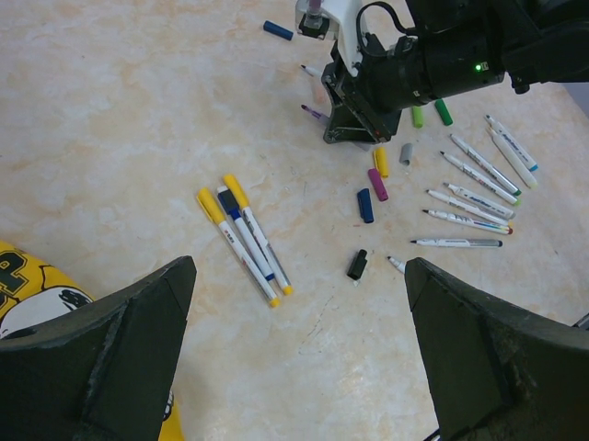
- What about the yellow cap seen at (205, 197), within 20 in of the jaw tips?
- yep
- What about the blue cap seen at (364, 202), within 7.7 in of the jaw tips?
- nope
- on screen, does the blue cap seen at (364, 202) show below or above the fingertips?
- above
